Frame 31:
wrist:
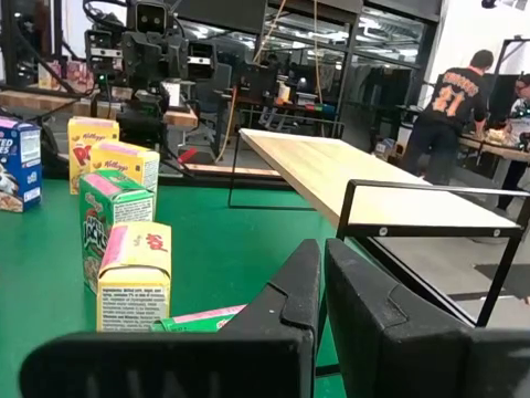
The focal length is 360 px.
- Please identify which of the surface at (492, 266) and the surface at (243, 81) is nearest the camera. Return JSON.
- {"estimate": "surface at (492, 266)"}
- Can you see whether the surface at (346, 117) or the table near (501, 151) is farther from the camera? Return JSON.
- {"estimate": "surface at (346, 117)"}
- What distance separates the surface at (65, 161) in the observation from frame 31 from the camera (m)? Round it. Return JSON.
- {"estimate_m": 0.7}
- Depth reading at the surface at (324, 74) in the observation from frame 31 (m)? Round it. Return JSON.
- {"estimate_m": 4.8}
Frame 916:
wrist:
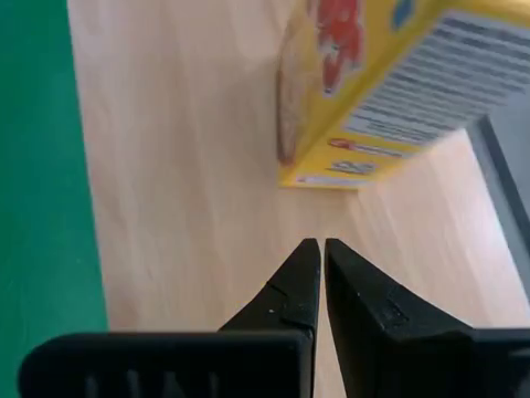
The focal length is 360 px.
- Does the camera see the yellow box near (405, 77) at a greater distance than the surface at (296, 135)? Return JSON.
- {"estimate": false}
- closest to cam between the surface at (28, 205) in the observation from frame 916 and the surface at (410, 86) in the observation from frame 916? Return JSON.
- {"estimate": "surface at (410, 86) in the observation from frame 916"}
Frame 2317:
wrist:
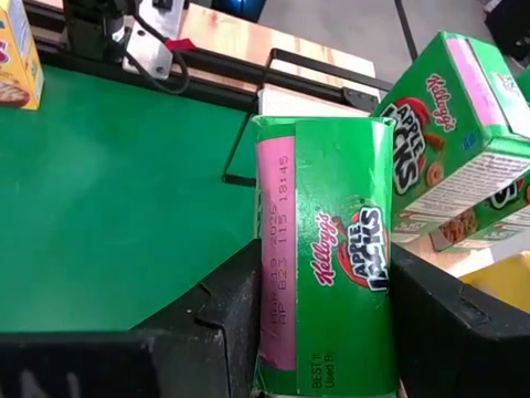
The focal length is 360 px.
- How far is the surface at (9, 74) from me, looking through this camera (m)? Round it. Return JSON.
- {"estimate_m": 0.3}
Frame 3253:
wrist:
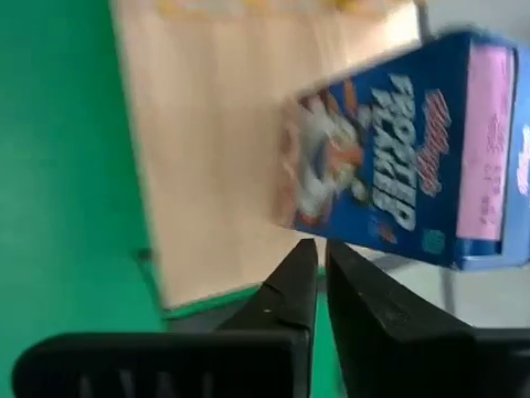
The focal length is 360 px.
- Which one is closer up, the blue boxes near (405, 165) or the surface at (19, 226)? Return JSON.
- {"estimate": "blue boxes near (405, 165)"}
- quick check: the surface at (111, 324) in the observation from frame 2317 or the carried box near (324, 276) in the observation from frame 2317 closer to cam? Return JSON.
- {"estimate": "carried box near (324, 276) in the observation from frame 2317"}
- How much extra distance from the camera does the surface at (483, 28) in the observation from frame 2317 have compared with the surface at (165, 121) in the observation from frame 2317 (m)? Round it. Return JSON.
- {"estimate_m": 2.4}
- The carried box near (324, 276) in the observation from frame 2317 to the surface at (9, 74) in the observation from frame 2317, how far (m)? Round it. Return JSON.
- {"estimate_m": 0.4}
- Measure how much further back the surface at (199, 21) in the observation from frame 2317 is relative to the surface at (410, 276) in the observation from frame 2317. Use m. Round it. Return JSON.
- {"estimate_m": 0.4}
